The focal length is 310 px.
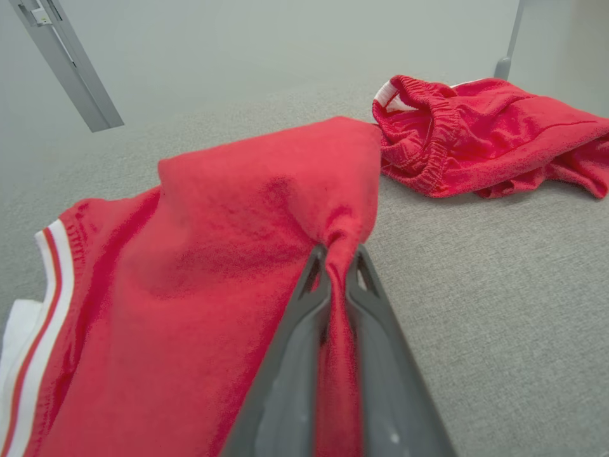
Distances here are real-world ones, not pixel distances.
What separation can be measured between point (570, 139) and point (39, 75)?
2.787 ft

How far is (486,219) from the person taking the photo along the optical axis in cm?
20.9

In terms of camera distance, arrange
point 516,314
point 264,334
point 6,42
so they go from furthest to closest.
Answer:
point 6,42
point 516,314
point 264,334

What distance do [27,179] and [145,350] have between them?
309mm

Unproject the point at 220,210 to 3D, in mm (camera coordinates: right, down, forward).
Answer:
(-35, -8, 133)

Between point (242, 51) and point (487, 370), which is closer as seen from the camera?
point (487, 370)

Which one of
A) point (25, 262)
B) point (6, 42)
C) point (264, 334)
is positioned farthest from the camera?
point (6, 42)

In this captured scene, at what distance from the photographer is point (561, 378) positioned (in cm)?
13.7

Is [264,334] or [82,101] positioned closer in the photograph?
[264,334]

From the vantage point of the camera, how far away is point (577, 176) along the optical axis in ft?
0.697

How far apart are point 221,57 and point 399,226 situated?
61.9cm

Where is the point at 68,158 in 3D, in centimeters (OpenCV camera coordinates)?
(-25.5, -7.6, 34.9)

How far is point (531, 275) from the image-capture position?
0.576 feet

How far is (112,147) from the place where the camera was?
1.156 ft

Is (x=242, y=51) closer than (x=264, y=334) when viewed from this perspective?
No

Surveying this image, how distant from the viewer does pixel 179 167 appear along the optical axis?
14.3 cm

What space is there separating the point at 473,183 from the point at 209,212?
17.7cm

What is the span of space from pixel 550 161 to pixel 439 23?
661mm

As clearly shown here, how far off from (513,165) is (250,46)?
24.38 inches

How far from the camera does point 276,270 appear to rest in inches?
5.11

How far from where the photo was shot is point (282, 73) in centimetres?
69.9

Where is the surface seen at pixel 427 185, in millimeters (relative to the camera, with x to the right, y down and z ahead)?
(87, -30, 214)

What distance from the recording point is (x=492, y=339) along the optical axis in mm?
154
